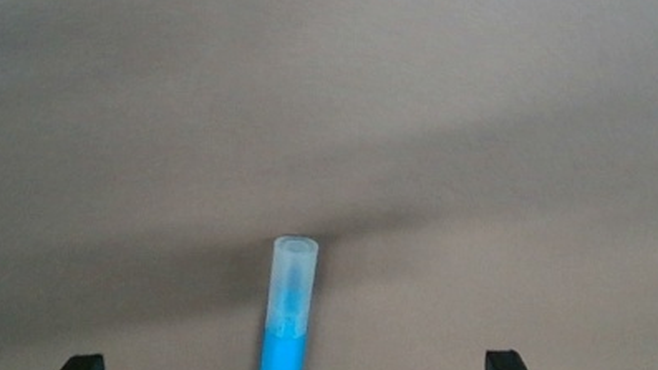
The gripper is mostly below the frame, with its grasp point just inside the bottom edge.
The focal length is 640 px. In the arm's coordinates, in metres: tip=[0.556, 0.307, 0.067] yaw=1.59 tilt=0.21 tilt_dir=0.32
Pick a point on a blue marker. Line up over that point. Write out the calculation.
Blue marker: pixel (295, 253)
Going straight down, the gripper lands at: (294, 247)
Offset right in the image ≈ 0.000 m
Offset up in the image ≈ -0.002 m
Image right, in the arm's axes = (cos(yaw), sin(yaw)) = (cos(1.59), sin(1.59)) = (-0.019, 1.000)
Image up, in the arm's axes = (-sin(yaw), cos(yaw)) = (-1.000, -0.019)
Move = offset right × image right + offset up × image up = 0.000 × (-0.019, 1.000) + (-0.002) × (-1.000, -0.019) = (0.002, 0.000) m
Goal = tip + move = (0.556, 0.307) + (0.002, 0.000) = (0.558, 0.307) m
Length of the move = √(0.002² + 0.000²) = 0.002 m
Lined up before the move (within 0.02 m)? 0.002 < 0.02, so yes
